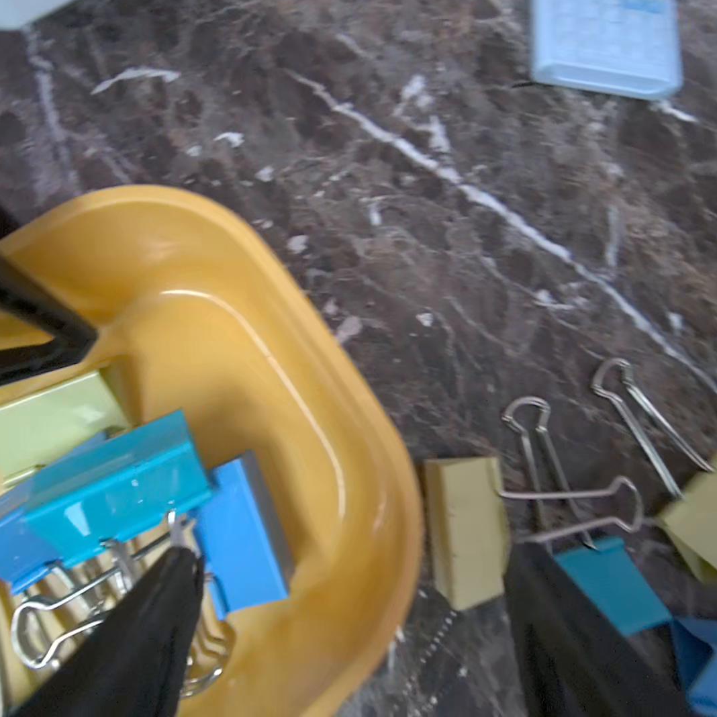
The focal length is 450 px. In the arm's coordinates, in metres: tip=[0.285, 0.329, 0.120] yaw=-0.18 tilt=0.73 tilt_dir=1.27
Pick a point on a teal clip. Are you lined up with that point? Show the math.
Teal clip: pixel (611, 582)
Where the gripper would land if lowered straight down: (323, 508)
Error right in the image ≈ 0.124 m
Error up in the image ≈ -0.027 m
Image right, in the arm's axes = (cos(yaw), sin(yaw)) = (cos(-0.18), sin(-0.18)) = (0.984, -0.179)
Image up, in the arm's axes = (-sin(yaw), cos(yaw)) = (0.179, 0.984)
Move = error right × image right + error up × image up = 0.124 × (0.984, -0.179) + (-0.027) × (0.179, 0.984) = (0.117, -0.049) m
New position = tip + move = (0.285, 0.329) + (0.117, -0.049) = (0.402, 0.280) m
Distance to move = √(0.117² + (-0.049)²) = 0.127 m
Lined up (within 0.02 m)? 0.127 ≥ 0.02, so no
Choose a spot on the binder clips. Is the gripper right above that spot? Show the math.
Binder clips: pixel (118, 490)
Where the gripper would land if lowered straight down: (323, 508)
Error right in the image ≈ -0.072 m
Error up in the image ≈ 0.009 m
Image right, in the arm's axes = (cos(yaw), sin(yaw)) = (cos(-0.18), sin(-0.18)) = (0.984, -0.179)
Image up, in the arm's axes = (-sin(yaw), cos(yaw)) = (0.179, 0.984)
Move = error right × image right + error up × image up = -0.072 × (0.984, -0.179) + 0.009 × (0.179, 0.984) = (-0.069, 0.022) m
New position = tip + move = (0.285, 0.329) + (-0.069, 0.022) = (0.216, 0.351) m
Distance to move = √((-0.069)² + 0.022²) = 0.072 m
Lined up (within 0.02 m)? 0.072 ≥ 0.02, so no
